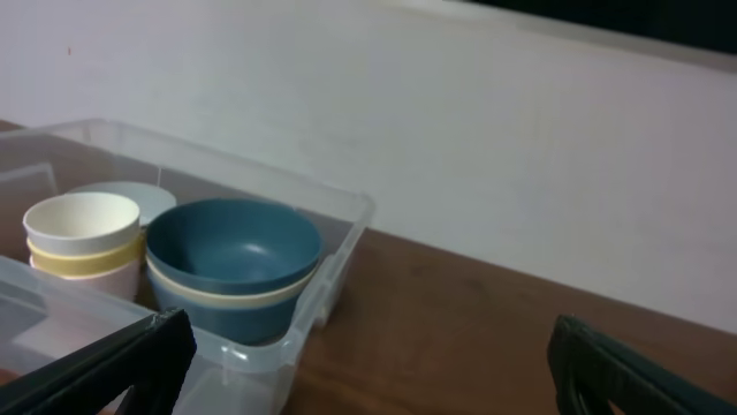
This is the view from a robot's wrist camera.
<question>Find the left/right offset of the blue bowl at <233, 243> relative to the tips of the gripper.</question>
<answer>left 0.157 m</answer>
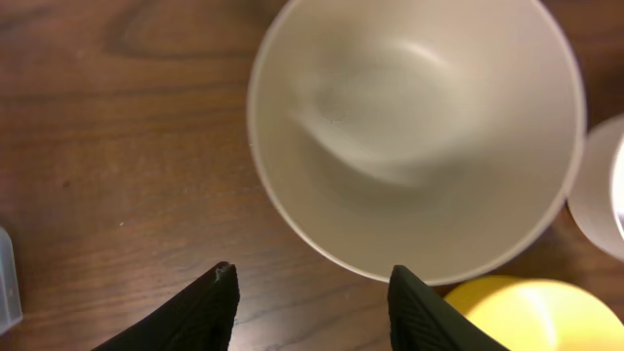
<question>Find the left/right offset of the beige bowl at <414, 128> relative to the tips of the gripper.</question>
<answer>right 0.074 m</answer>
